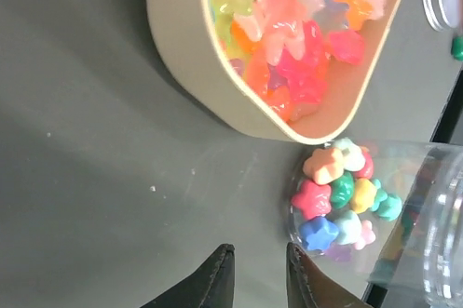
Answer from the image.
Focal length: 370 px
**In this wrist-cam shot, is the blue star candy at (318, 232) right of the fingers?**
Yes.

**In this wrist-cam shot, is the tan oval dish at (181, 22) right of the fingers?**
No.

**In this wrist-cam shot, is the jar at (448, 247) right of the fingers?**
Yes.

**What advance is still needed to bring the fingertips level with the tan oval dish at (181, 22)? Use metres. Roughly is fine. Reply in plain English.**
The axial distance from the jaws to the tan oval dish at (181, 22) is 0.04 m.

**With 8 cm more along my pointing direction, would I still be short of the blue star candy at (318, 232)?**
No.

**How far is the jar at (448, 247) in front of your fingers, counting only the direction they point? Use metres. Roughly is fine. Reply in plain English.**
Along where the gripper points, the separation between its tips and the jar at (448, 247) is 0.01 m.

